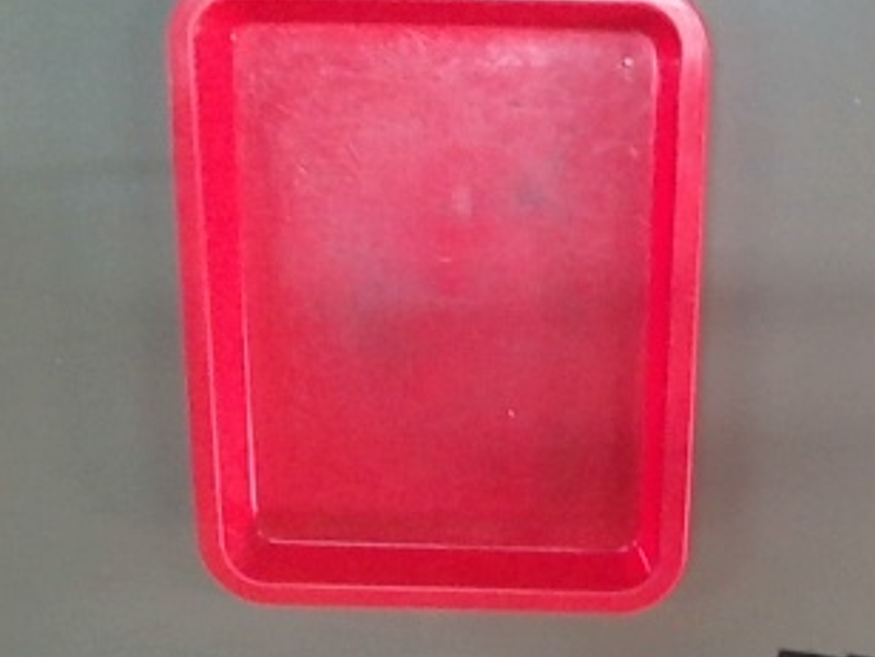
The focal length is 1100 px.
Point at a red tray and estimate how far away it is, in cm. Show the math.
Location: (438, 172)
Endpoints: (182, 284), (696, 297)
Apparent size = √((696 − 182)² + (297 − 284)²) = 514 px
Actual size ≈ 26.4 cm
Distance from the camera = focal length × actual size ÷ apparent size = 1100 × 26.4 ÷ 514 = 56.5 cm
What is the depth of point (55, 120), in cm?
57.1
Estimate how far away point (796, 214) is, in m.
0.580
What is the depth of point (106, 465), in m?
0.615
